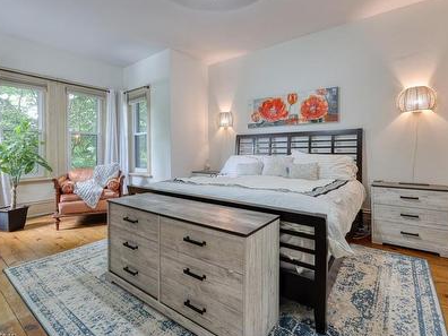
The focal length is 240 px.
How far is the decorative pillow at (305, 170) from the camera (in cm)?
295.3
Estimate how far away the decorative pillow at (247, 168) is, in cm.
332.5
